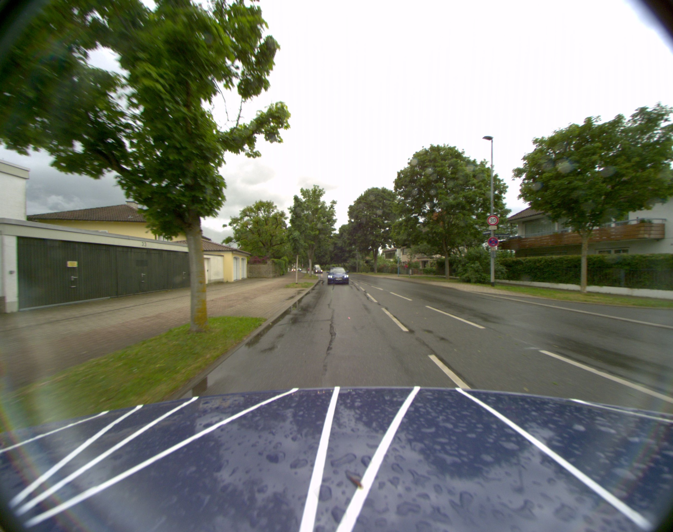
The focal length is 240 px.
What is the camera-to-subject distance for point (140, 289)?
11.7 m

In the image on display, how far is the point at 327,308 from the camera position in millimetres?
9215

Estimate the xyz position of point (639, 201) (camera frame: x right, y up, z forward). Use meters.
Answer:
(12.41, 2.76, 9.70)

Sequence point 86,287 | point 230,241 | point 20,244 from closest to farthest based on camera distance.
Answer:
point 20,244 → point 86,287 → point 230,241

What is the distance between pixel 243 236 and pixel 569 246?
35.6 m

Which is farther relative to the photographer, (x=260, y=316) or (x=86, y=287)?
(x=86, y=287)

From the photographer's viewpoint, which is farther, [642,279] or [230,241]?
[230,241]

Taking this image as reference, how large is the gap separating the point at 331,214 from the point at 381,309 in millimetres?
22704

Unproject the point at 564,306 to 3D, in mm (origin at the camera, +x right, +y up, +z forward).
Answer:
(8250, -1383, 8590)

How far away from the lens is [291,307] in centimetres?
956

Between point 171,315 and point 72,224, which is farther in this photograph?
point 72,224

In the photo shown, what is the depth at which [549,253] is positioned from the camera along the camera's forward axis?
67.9ft

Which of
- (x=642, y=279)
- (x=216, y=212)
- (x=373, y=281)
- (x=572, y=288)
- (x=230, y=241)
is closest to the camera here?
(x=216, y=212)

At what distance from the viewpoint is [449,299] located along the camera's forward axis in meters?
10.6

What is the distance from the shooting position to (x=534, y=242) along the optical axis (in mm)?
22569

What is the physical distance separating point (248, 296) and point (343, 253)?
4360cm

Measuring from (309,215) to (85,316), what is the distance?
25.7 metres

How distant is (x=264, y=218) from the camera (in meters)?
31.5

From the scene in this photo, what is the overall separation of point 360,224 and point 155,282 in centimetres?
2869

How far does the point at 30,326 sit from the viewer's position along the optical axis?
616 centimetres

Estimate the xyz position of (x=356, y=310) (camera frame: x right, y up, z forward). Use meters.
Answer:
(0.68, -1.54, 8.72)

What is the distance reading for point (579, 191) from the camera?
9628 mm

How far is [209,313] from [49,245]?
5.87 metres
